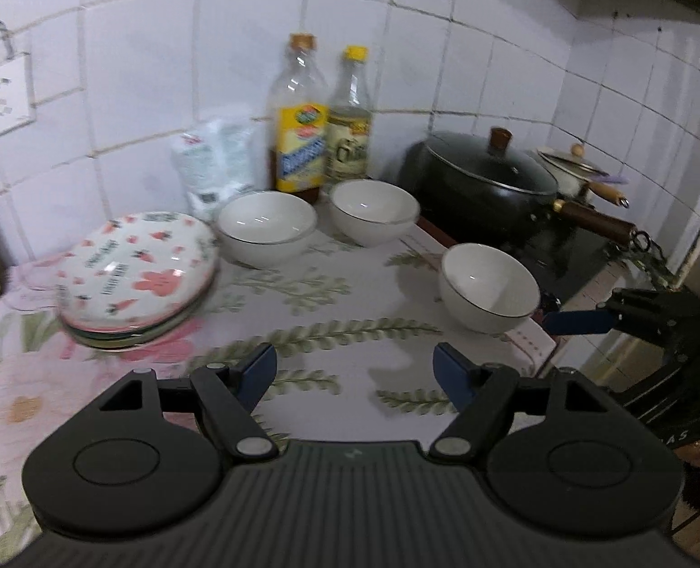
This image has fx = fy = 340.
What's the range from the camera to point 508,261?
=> The camera sees point 508,261 at a depth of 15.0 inches.
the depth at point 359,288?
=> Point 359,288 lies at roughly 15.7 inches from the camera.
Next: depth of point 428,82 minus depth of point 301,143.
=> The camera's distance to point 428,82 is greater than its distance to point 301,143 by 4.5 inches.
